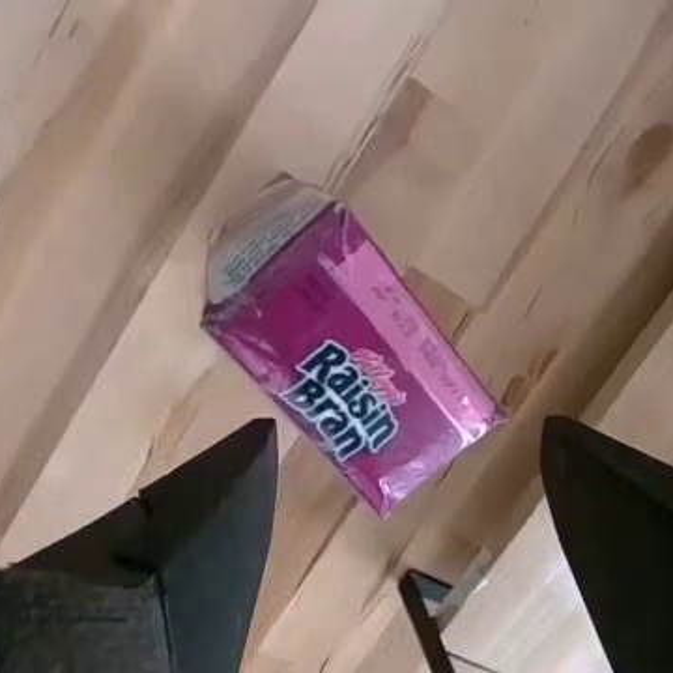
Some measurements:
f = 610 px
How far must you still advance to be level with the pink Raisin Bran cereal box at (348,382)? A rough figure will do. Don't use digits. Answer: three centimetres
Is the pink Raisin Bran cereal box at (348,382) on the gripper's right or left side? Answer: left
